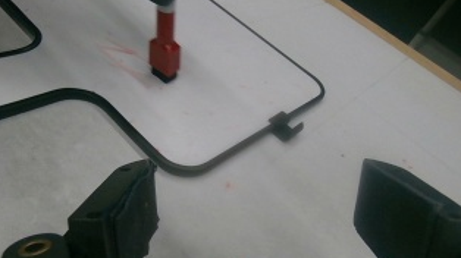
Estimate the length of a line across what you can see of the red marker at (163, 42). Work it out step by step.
Physical size: about 1.5 cm
Endpoints: (150, 42), (176, 42)
Size in the image = 176 - 150 = 26 px
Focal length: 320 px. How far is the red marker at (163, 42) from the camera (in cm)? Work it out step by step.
Depth = focal length * physical size / size in the image = 320 * 1.5 / 26 = 18.5 cm
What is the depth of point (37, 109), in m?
0.163
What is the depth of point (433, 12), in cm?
134.6
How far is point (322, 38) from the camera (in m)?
0.322
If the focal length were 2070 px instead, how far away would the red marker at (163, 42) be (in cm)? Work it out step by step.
Depth = focal length * physical size / size in the image = 2070 * 1.5 / 26 = 119.4 cm
